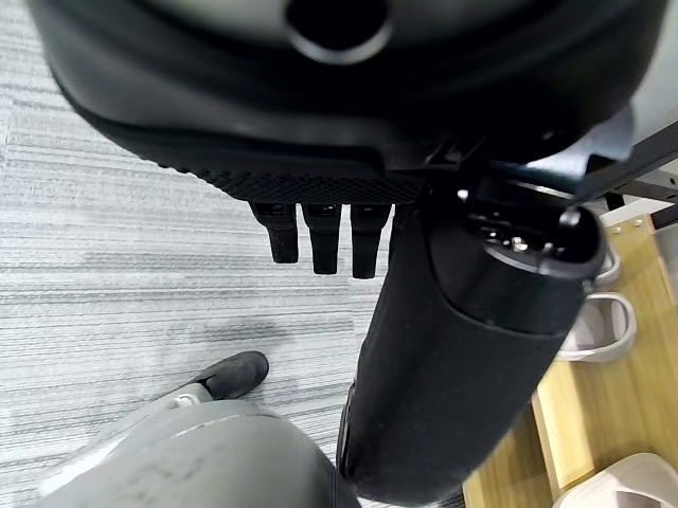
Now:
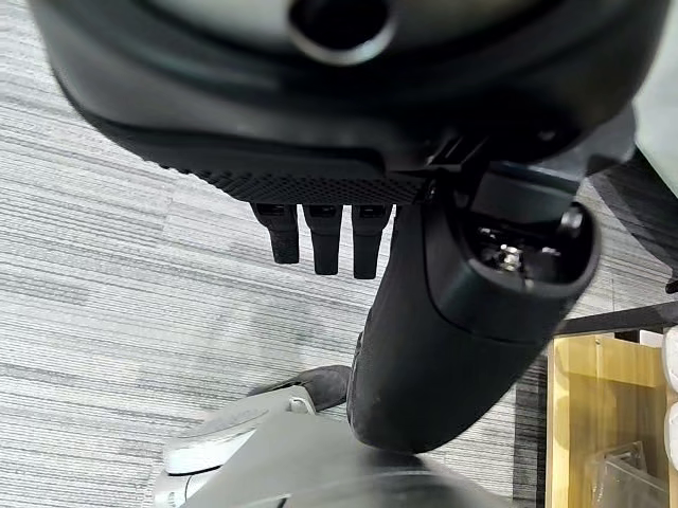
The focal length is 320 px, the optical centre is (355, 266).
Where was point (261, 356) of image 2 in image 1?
[155, 366]
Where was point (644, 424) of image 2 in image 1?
hidden
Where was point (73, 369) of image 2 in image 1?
out of view
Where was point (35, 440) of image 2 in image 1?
out of view
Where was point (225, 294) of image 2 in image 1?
[95, 312]
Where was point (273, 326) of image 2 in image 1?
[163, 332]
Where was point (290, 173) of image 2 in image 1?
on the gripper
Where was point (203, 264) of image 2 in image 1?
[60, 285]
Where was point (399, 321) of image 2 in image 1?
on the gripper
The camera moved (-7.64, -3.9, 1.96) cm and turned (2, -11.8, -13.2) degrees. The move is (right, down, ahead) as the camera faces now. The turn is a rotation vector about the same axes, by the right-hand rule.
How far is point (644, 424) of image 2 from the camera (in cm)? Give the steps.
Same point in image 1: hidden, so can't triangulate
Depth ≈ 54.5 cm
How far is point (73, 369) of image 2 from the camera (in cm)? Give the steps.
Same point in image 1: out of view, so can't triangulate
Depth ≈ 48.1 cm
